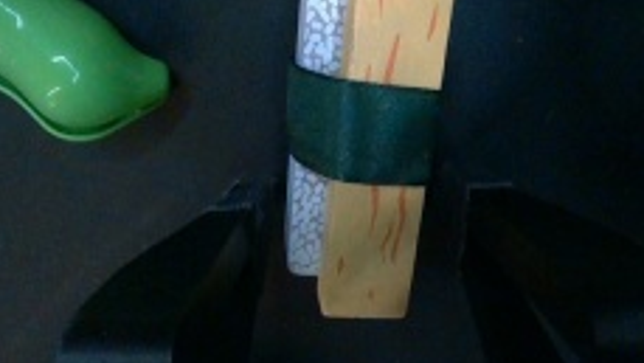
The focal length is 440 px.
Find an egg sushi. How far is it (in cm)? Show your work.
Location: (369, 125)
Edge pixels: (286, 121), (431, 141)
Apparent size = √((431 − 286)² + (141 − 121)²) = 146 px
Physical size ≈ 4.1 cm
Depth = focal length × physical size ÷ apparent size = 440 × 4.1 ÷ 146 = 12.4 cm
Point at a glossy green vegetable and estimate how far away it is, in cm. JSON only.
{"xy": [49, 40], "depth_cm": 11.9}
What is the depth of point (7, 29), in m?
0.12
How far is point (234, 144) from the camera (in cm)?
15.2
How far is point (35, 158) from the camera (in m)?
0.15
